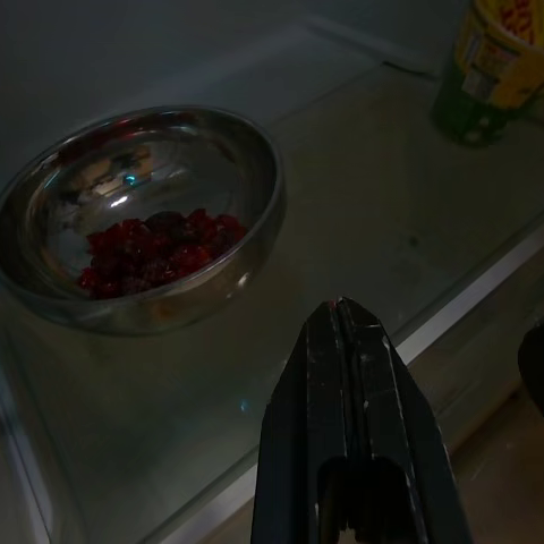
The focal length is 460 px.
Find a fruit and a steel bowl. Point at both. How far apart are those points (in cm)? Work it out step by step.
Fruit: pixel (139, 255), depth ≈ 28.9 cm
Steel bowl: pixel (142, 163), depth ≈ 31.1 cm
Difference in the image plane ≈ 6.4 cm
Depth difference = 31.1 - 28.9 = 2.2 cm
Straight-line distance = sqrt(difference in the image plane^2 + depth difference^2) = sqrt(6.4^2 + 2.2^2) = 6.8 cm
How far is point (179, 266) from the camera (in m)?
0.281
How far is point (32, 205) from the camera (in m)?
0.273
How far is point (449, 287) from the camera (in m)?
0.299
